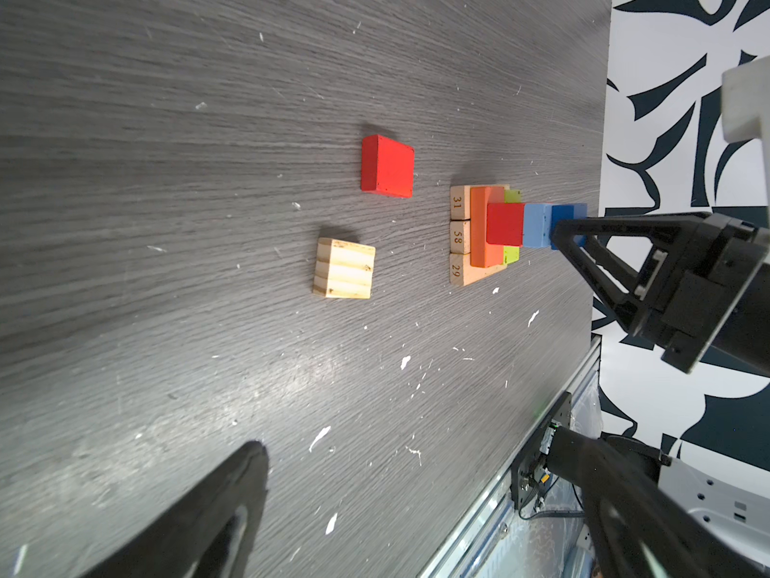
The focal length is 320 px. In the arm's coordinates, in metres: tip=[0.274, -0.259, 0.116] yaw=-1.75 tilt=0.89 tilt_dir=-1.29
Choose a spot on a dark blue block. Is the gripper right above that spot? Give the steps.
Dark blue block: pixel (563, 211)
Spot straight below the gripper: (263, 368)
Gap right in the image ≈ 0.168 m
Gap up in the image ≈ 0.076 m
Image right, in the arm's axes = (cos(yaw), sin(yaw)) = (cos(-1.75), sin(-1.75)) = (-0.178, -0.984)
Image up, in the arm's axes = (-sin(yaw), cos(yaw)) = (0.984, -0.178)
Move = gap right × image right + gap up × image up = 0.168 × (-0.178, -0.984) + 0.076 × (0.984, -0.178) = (0.045, -0.179) m
Goal = tip + move = (0.274, -0.259) + (0.045, -0.179) = (0.319, -0.438) m
Distance to move = √(0.045² + (-0.179)²) = 0.185 m
Lined up (within 0.02 m)? 0.185 ≥ 0.02, so no
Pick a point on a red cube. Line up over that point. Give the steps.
Red cube: pixel (387, 175)
Spot straight below the gripper: (263, 368)
Gap right in the image ≈ 0.068 m
Gap up in the image ≈ 0.095 m
Image right, in the arm's axes = (cos(yaw), sin(yaw)) = (cos(-1.75), sin(-1.75)) = (-0.178, -0.984)
Image up, in the arm's axes = (-sin(yaw), cos(yaw)) = (0.984, -0.178)
Move = gap right × image right + gap up × image up = 0.068 × (-0.178, -0.984) + 0.095 × (0.984, -0.178) = (0.081, -0.084) m
Goal = tip + move = (0.274, -0.259) + (0.081, -0.084) = (0.355, -0.343) m
Distance to move = √(0.081² + (-0.084)²) = 0.117 m
Lined up to begin with (within 0.02 m)? 0.117 ≥ 0.02, so no
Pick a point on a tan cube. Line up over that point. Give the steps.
Tan cube: pixel (345, 259)
Spot straight below the gripper: (263, 368)
Gap right in the image ≈ 0.040 m
Gap up in the image ≈ 0.050 m
Image right, in the arm's axes = (cos(yaw), sin(yaw)) = (cos(-1.75), sin(-1.75)) = (-0.178, -0.984)
Image up, in the arm's axes = (-sin(yaw), cos(yaw)) = (0.984, -0.178)
Move = gap right × image right + gap up × image up = 0.040 × (-0.178, -0.984) + 0.050 × (0.984, -0.178) = (0.042, -0.048) m
Goal = tip + move = (0.274, -0.259) + (0.042, -0.048) = (0.316, -0.307) m
Distance to move = √(0.042² + (-0.048)²) = 0.064 m
Lined up to begin with (within 0.02 m)? 0.064 ≥ 0.02, so no
